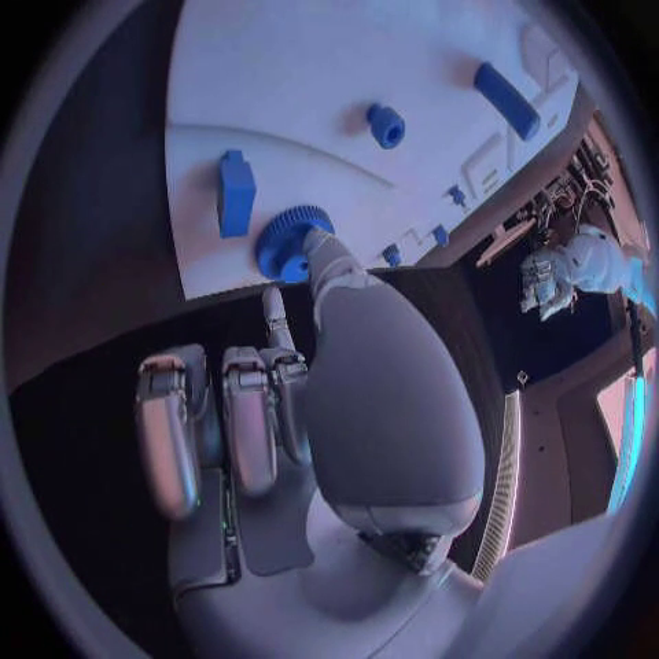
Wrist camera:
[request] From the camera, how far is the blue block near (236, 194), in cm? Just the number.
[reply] 5.7
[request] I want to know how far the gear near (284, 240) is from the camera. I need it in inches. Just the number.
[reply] 4.5
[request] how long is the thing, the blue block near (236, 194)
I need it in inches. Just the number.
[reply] 1.3
